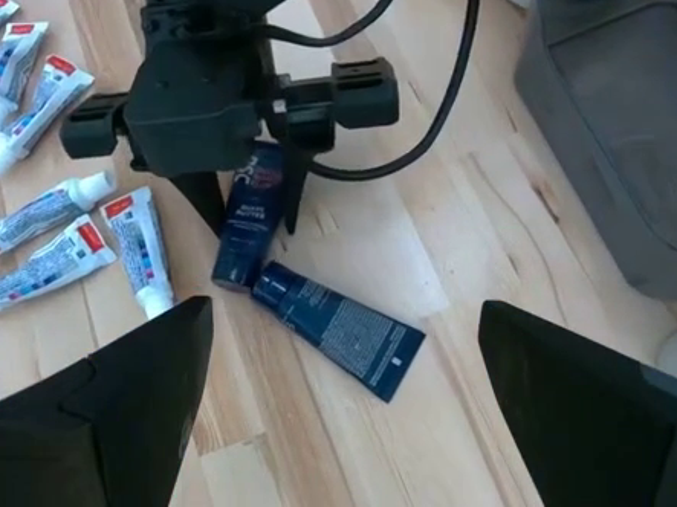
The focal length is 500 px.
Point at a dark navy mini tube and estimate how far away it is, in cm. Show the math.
Location: (372, 344)
Edges: (254, 286), (407, 368)
Span in pixels = √((407 − 254)² + (368 − 286)²) = 174 px
True span ≈ 10.3 cm
Depth = focal length × true span ÷ span in pixels = 500 × 10.3 ÷ 174 = 29.6 cm
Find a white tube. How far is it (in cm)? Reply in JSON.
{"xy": [77, 254], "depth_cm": 33.1}
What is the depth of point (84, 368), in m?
0.072
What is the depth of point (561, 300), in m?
0.292
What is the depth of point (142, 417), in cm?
7.3
